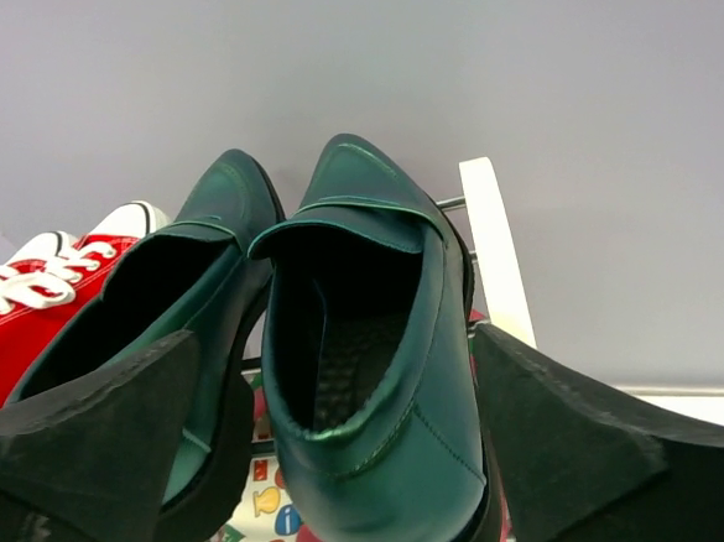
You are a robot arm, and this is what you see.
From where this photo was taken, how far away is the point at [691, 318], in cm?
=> 48.0 cm
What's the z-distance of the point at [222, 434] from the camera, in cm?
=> 21.8 cm
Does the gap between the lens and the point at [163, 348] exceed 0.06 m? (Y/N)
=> Y
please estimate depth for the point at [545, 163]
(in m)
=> 0.390 m
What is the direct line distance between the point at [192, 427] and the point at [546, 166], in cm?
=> 32.4 cm
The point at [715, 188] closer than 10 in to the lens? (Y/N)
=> N
